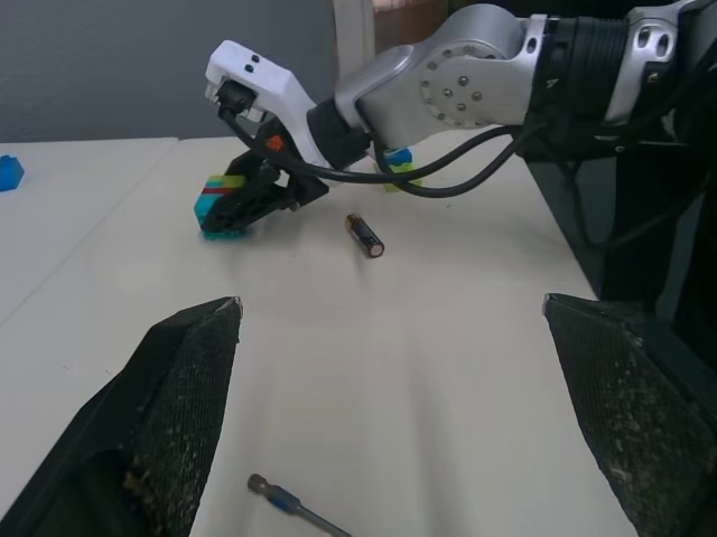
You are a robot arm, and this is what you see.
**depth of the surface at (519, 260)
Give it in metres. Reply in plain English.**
0.332 metres.

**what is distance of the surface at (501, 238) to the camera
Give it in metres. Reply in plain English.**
It's about 0.356 metres away.

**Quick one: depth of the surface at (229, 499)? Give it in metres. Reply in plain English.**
About 0.198 metres.

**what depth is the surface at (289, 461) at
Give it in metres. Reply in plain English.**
0.211 metres or so.

